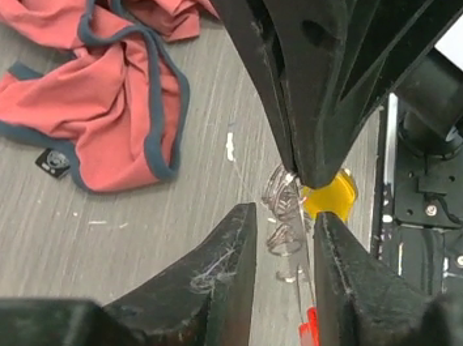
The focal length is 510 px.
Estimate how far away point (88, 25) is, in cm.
50.9
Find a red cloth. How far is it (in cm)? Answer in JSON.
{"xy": [88, 106], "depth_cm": 52.3}
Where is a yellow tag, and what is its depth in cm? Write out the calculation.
Pixel: (335, 197)
Edge pixels: (302, 195), (356, 195)
Apparent size = 356 - 302 = 54 px
Real size ≈ 2.0 cm
Depth = focal length * real size / apparent size = 510 * 2.0 / 54 = 18.9 cm
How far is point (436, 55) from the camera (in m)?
0.401
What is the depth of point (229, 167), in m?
0.521
